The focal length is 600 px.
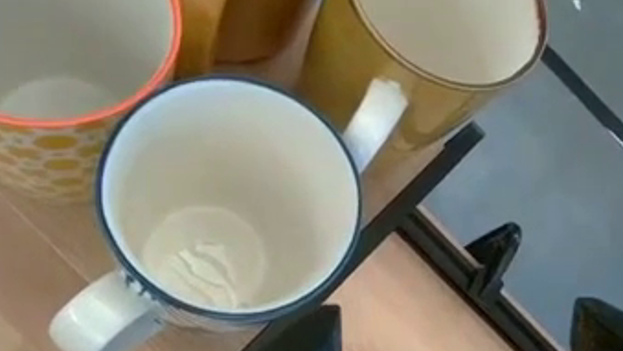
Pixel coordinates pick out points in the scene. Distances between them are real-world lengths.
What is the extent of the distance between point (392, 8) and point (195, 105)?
0.09 meters

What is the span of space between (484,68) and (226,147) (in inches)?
4.24

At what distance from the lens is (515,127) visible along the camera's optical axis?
1.68m

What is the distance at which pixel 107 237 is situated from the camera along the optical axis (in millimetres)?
187

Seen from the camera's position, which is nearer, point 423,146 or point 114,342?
point 114,342

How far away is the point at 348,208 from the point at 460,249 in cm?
30.7

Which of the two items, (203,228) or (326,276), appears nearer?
(326,276)

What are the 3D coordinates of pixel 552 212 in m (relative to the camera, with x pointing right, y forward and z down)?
(0.684, 1.612, 0.101)

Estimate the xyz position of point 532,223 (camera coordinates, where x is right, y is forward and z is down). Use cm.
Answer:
(61.2, 158.0, 13.0)

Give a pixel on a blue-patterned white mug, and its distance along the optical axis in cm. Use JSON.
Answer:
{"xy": [234, 206], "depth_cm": 25.8}

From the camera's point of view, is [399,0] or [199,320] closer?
[199,320]

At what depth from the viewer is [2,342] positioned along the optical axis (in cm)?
39.4

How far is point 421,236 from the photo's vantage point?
1.605 ft

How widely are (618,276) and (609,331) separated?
5.759 ft

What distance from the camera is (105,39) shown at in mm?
268

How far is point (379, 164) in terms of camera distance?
0.31m

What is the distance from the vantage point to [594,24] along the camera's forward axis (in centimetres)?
192.0

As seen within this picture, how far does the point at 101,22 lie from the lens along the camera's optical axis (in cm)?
25.9
